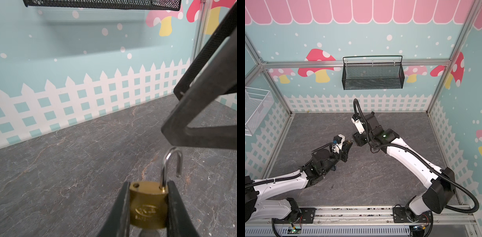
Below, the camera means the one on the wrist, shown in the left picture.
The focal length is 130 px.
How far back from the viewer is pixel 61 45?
45.7cm

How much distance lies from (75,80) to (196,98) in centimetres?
51.2

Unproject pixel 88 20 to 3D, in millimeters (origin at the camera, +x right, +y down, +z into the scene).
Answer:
(-91, -294, 448)

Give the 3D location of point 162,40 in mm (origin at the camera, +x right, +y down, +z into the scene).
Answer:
(198, -331, 560)

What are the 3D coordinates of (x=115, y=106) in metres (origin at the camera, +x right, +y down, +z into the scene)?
(-0.008, -0.052, 0.629)

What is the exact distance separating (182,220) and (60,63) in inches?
20.34

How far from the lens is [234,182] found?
278 mm

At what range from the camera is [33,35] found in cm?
42.5

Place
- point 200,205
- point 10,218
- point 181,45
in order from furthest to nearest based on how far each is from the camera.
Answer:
1. point 181,45
2. point 10,218
3. point 200,205

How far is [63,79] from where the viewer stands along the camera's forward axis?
50.2 centimetres

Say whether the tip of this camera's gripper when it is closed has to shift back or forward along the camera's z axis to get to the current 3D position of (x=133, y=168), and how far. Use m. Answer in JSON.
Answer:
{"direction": "forward", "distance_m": 0.265}

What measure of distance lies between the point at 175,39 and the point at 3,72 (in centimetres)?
64.3

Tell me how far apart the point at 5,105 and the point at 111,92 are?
331 millimetres

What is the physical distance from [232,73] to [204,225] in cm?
31.3

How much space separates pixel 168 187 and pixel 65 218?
0.293 m

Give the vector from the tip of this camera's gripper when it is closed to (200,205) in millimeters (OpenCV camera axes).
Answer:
(157, 128, 165)

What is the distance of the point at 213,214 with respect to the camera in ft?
0.795

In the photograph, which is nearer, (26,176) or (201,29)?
(26,176)

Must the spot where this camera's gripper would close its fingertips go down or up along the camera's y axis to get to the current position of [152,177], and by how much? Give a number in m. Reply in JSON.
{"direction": "down", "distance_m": 0.092}

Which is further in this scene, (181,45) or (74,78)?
(181,45)

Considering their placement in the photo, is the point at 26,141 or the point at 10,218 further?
the point at 26,141

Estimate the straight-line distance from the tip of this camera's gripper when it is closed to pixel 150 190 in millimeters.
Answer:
14

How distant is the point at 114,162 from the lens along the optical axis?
38.2 cm

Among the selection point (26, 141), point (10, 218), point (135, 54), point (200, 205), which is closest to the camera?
point (200, 205)

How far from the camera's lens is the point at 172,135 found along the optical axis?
0.248ft

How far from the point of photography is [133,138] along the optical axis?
0.444 metres

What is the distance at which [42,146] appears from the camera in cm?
47.5
